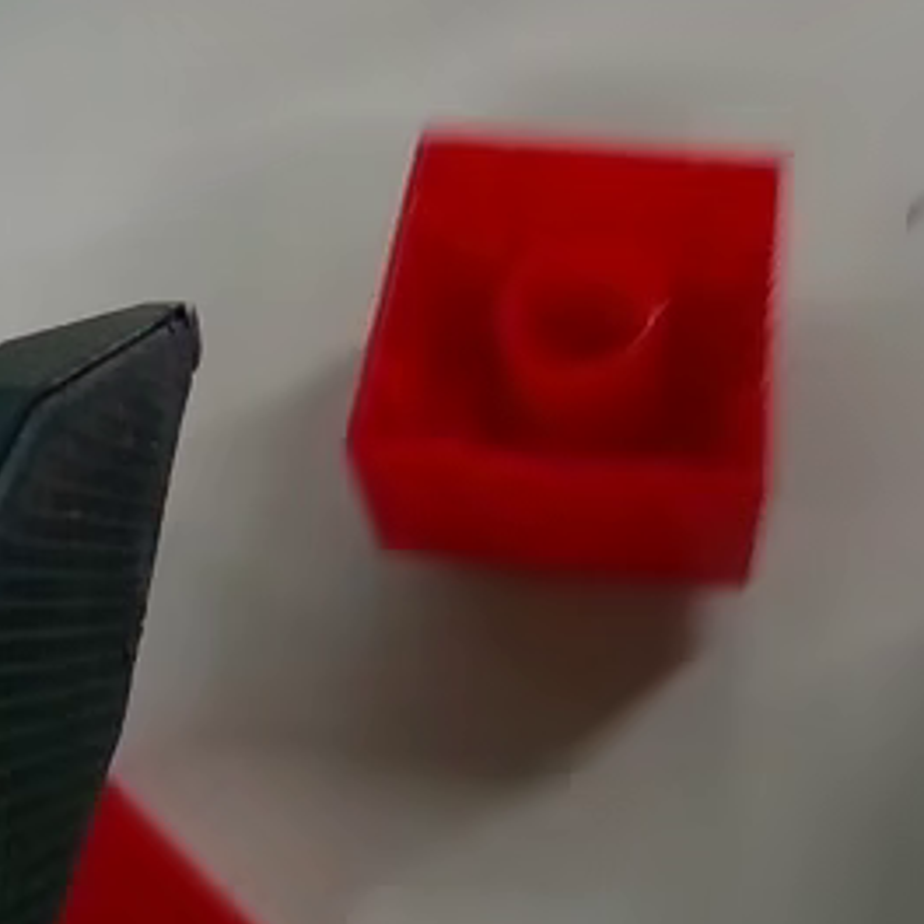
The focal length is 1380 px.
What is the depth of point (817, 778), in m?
0.11
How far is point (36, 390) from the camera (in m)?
0.07
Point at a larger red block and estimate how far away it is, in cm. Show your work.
Pixel: (572, 355)
Endpoints: (549, 570), (581, 141)
Span in pixels = √((581 - 549)² + (570 - 141)²) = 430 px
True span ≈ 3.8 cm
Depth = focal length · true span / span in pixels = 1380 · 3.8 / 430 = 12.2 cm
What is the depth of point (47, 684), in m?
0.07
